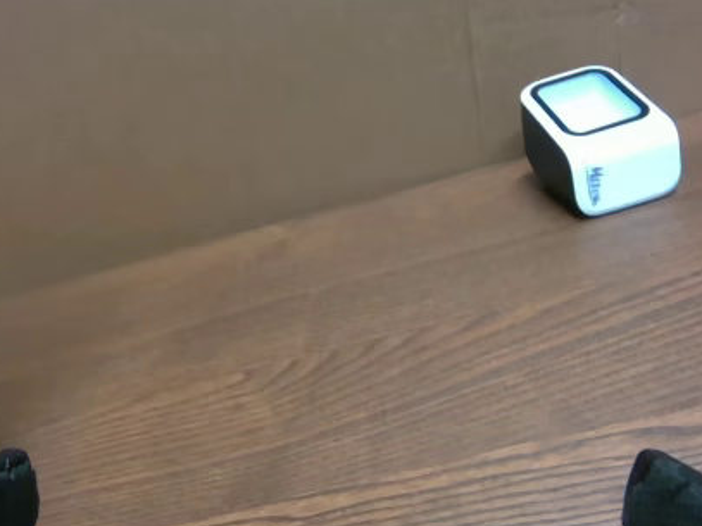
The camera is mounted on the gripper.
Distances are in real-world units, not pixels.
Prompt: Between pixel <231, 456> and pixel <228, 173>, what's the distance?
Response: 0.353 m.

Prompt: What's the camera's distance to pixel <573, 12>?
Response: 0.557 m.

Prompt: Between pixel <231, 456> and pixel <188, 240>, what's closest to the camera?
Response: Pixel <231, 456>.

